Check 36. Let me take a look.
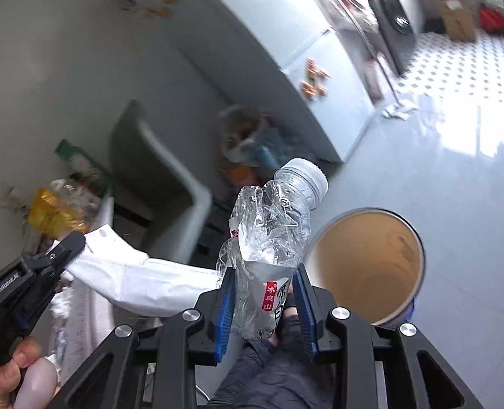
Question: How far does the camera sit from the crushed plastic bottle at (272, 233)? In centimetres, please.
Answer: 10.5

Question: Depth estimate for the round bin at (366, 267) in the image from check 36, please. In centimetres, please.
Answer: 55.0

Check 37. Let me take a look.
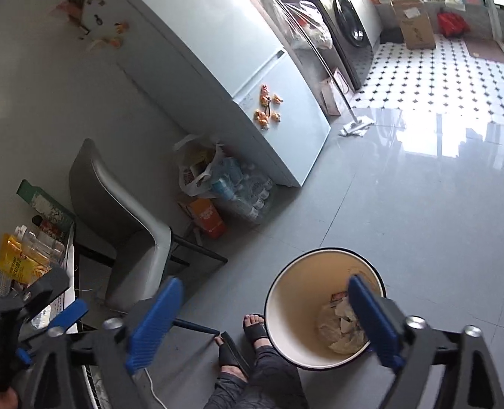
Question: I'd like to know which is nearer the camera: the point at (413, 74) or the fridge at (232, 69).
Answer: fridge at (232, 69)

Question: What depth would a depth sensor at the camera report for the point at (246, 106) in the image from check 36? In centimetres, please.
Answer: 112.6

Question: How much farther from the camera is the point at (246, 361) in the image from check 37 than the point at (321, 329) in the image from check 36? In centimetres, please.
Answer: 65.1

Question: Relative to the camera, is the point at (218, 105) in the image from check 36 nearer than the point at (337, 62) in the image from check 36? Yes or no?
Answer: no

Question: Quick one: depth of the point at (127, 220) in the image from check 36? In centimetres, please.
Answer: 115.7

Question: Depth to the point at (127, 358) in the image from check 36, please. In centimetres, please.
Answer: 5.0

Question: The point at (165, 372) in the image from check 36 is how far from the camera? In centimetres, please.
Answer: 4.5

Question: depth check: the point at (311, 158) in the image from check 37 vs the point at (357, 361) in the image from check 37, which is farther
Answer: point at (311, 158) in the image from check 37

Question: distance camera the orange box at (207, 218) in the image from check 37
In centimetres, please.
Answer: 120.9

